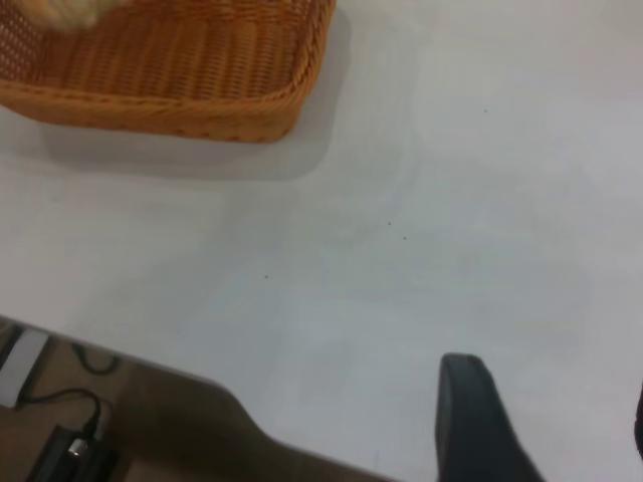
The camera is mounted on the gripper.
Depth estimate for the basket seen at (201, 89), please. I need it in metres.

roughly 0.532 m

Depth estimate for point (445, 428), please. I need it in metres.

roughly 0.107 m

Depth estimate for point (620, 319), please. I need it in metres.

roughly 0.433 m

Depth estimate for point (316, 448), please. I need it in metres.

roughly 0.408 m

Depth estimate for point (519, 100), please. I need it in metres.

roughly 0.521 m

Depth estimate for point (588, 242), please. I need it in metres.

roughly 0.461 m

